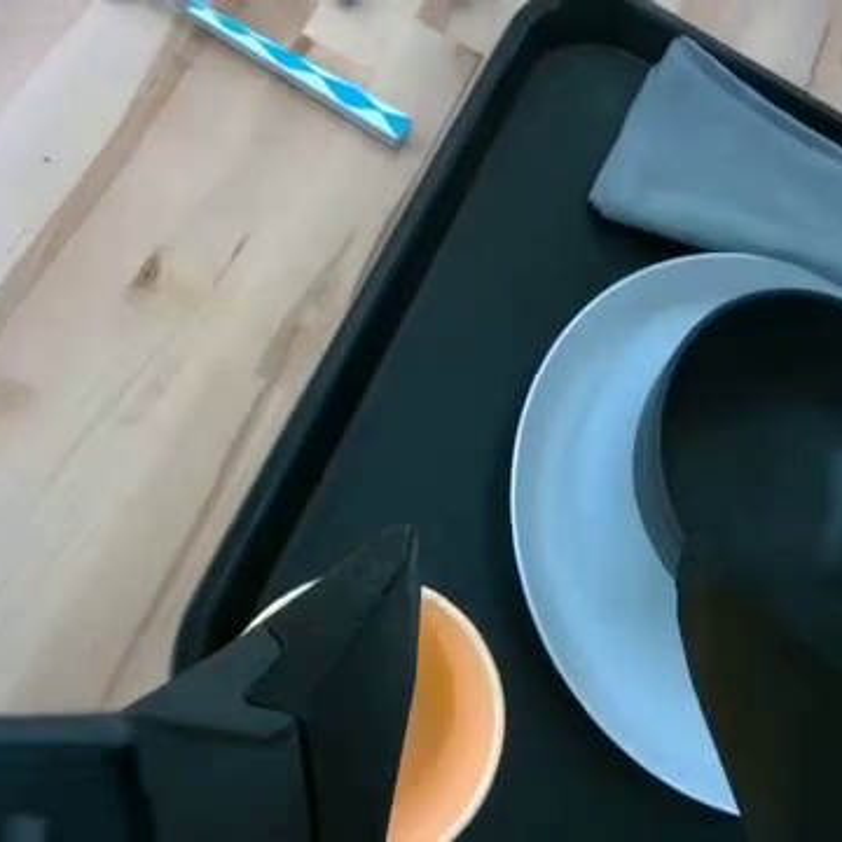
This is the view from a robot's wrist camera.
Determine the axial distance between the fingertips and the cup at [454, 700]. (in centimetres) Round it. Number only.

13

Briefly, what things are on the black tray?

A folded grey cloth, a pale plate, a dark bowl and an orange-lined cup or bowl.

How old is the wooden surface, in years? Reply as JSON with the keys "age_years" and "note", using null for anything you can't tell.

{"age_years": null, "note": "The photo can't show how old the wooden surface is."}

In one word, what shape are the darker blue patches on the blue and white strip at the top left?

Diamond

